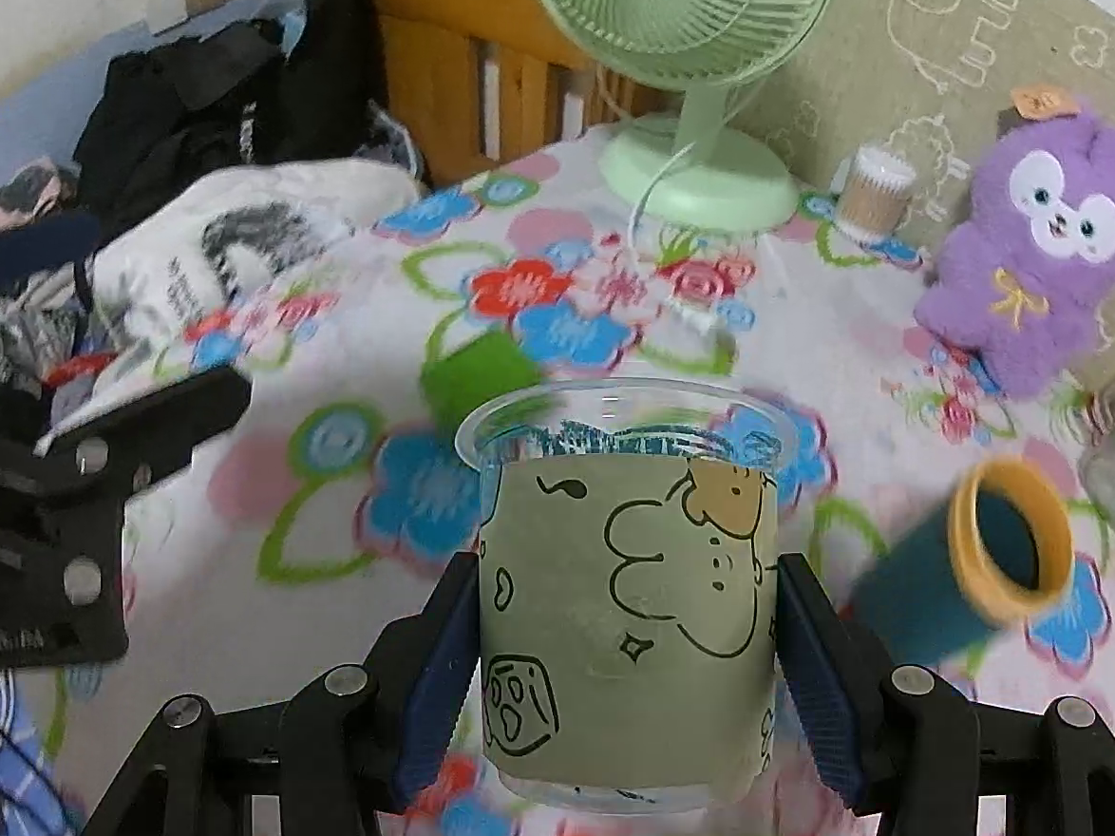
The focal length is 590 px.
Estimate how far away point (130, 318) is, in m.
0.409
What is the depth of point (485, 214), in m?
0.417
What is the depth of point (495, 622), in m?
0.097
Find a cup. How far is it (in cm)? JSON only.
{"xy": [624, 496], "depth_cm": 9.5}
